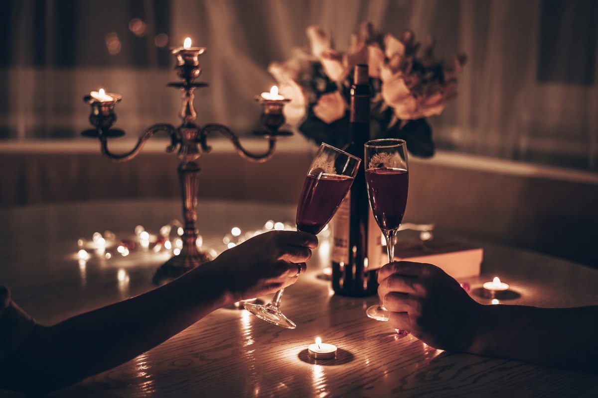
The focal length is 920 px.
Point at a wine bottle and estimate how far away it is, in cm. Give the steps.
Position in the image: (357, 210)
Endpoints: (353, 296), (361, 65)
Apparent span = sqrt((361 - 353)^2 + (296 - 65)^2) = 231 px
Actual span: about 29.0 cm
Distance from the camera = focal length * actual span / apparent span = 920 * 29.0 / 231 = 115.5 cm
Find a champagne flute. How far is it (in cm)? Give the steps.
Position in the image: (315, 211)
Endpoints: (266, 320), (340, 150)
Apparent span = sqrt((340 - 266)^2 + (320 - 150)^2) = 185 px
Actual span: about 21.2 cm
Distance from the camera = focal length * actual span / apparent span = 920 * 21.2 / 185 = 105.4 cm
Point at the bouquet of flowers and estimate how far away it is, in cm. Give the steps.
Position in the image: (389, 83)
Endpoints: (278, 83), (456, 90)
Apparent span = sqrt((456 - 278)^2 + (90 - 83)^2) = 178 px
Actual span: about 24.1 cm
Distance from the camera = focal length * actual span / apparent span = 920 * 24.1 / 178 = 124.6 cm
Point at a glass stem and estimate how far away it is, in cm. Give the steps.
Position in the image: (389, 250)
Endpoints: (384, 310), (391, 229)
Apparent span = sqrt((391 - 384)^2 + (310 - 229)^2) = 81 px
Actual span: about 9.7 cm
Distance from the camera = focal length * actual span / apparent span = 920 * 9.7 / 81 = 110.2 cm
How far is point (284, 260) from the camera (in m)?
1.045
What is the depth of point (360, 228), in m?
1.152
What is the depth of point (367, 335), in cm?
105.1
